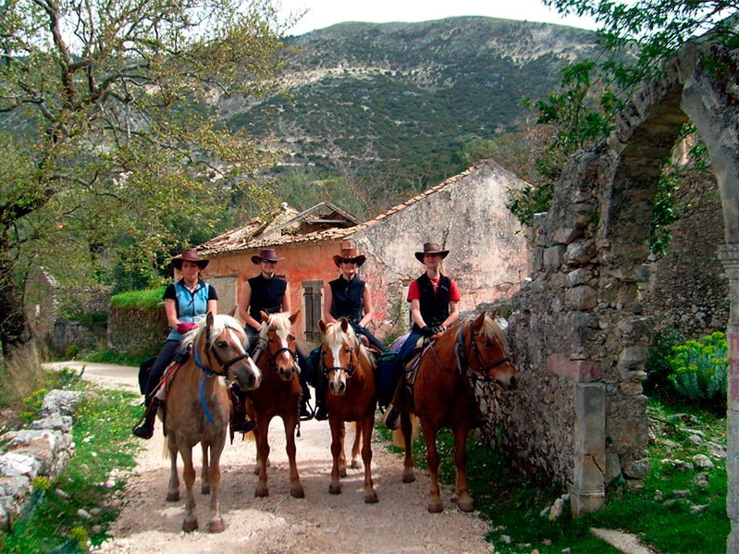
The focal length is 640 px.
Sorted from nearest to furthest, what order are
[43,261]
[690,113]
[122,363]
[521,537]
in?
1. [690,113]
2. [521,537]
3. [43,261]
4. [122,363]

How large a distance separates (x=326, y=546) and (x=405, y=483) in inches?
74.7

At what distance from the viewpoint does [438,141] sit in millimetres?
44900

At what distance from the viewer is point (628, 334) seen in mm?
5486

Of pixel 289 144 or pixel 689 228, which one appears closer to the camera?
pixel 689 228

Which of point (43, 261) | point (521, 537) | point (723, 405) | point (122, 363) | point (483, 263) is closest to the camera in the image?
point (521, 537)

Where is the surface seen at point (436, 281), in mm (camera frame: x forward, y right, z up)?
(7260, 755, -52)

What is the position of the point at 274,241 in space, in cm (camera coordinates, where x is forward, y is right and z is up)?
(1804, -267, 99)

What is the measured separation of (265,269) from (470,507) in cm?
343

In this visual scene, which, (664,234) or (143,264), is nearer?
(664,234)

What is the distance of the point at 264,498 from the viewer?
678cm

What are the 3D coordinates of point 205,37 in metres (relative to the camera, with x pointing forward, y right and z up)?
(13.79, -3.51, 5.14)

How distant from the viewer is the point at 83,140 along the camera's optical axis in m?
12.7

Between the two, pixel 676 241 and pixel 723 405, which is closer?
pixel 723 405

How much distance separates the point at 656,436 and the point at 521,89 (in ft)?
147

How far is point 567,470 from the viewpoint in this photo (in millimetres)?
5829

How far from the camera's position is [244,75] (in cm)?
1439

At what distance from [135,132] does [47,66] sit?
1984 mm

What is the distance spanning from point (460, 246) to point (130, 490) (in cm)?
1208

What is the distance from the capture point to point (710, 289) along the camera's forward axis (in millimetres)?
12447

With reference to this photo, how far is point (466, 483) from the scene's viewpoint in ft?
21.1

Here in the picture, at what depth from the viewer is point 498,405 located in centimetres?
789

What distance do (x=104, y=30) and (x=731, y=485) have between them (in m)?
13.1
